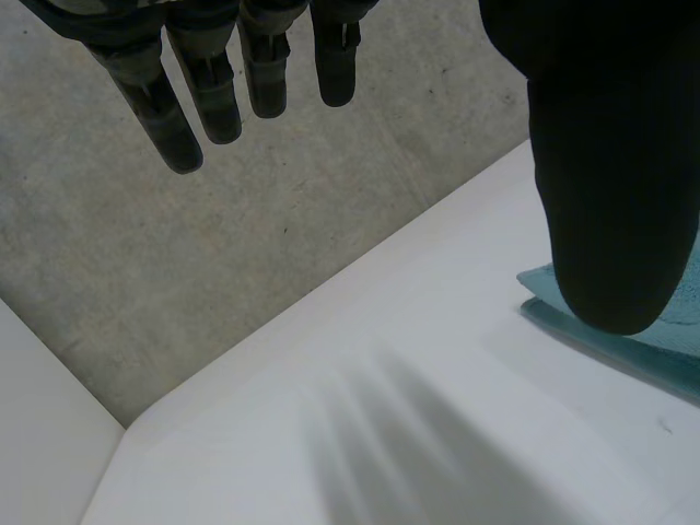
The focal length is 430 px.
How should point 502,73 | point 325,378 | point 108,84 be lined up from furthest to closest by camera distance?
point 502,73, point 108,84, point 325,378

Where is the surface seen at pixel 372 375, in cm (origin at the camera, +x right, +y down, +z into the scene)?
(1.9, 9.7, 38.0)

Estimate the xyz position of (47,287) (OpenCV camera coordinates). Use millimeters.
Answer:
(-411, 28, 576)

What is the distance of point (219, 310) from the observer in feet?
2.092

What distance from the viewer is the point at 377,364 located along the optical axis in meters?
0.389

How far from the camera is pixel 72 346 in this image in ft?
1.952

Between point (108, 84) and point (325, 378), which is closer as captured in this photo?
point (325, 378)

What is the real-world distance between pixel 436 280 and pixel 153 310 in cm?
40.7

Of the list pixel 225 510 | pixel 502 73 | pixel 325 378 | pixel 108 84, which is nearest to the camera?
pixel 225 510

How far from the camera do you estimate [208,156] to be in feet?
1.967

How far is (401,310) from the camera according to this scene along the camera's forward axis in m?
0.458

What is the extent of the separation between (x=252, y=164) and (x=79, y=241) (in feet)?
0.838

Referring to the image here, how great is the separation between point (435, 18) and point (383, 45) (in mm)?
96

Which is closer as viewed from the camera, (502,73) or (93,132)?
(93,132)

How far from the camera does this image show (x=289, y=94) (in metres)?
0.616

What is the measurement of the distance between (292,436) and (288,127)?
1.430 feet

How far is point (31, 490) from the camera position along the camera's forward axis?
1.338 feet

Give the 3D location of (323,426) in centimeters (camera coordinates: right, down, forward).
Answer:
(-2.3, 13.1, 35.1)

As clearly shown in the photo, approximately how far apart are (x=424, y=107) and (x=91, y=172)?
488 mm

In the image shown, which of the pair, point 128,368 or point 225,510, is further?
point 128,368

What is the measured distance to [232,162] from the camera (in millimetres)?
610

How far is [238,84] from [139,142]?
157 millimetres

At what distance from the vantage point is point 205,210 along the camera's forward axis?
0.611 metres
